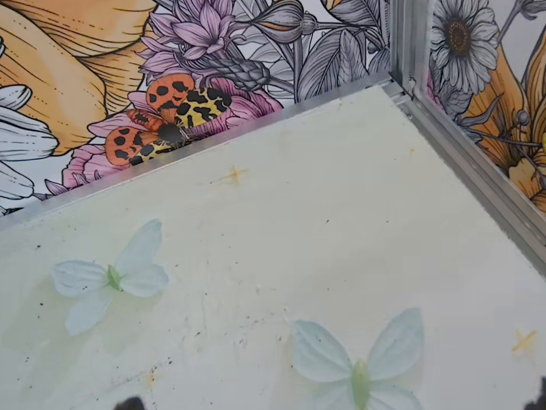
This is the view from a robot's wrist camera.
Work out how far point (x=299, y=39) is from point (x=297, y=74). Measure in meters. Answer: Around 0.042 m.
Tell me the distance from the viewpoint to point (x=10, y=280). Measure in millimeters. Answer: That's 412 mm.
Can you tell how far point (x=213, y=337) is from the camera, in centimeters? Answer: 32.2 cm.
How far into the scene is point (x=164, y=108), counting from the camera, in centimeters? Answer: Roughly 45.9 cm.
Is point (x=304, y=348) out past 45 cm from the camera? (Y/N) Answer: N
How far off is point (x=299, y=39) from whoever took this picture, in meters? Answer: Around 0.442 m.
